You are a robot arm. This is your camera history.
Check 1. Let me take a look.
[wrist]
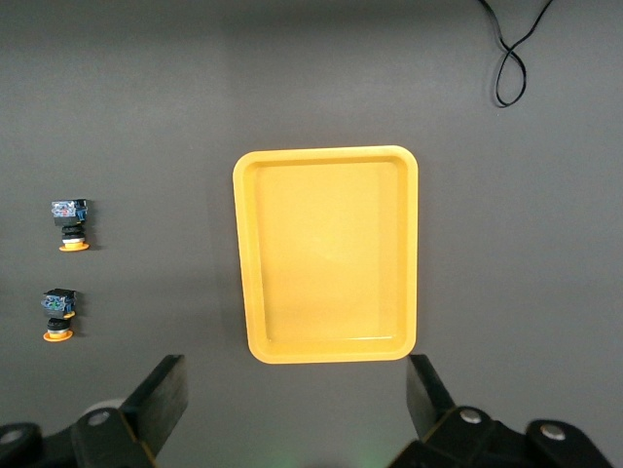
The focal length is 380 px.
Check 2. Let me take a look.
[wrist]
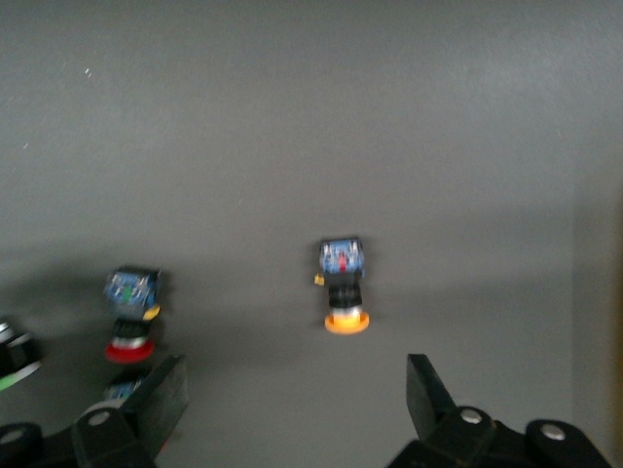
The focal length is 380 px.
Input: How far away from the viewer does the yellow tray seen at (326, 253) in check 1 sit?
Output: 586 millimetres
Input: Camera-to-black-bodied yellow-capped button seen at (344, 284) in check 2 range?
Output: 316 millimetres
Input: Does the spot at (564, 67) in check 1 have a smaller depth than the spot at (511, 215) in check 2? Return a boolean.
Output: false
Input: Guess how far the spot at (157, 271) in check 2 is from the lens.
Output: 332 millimetres
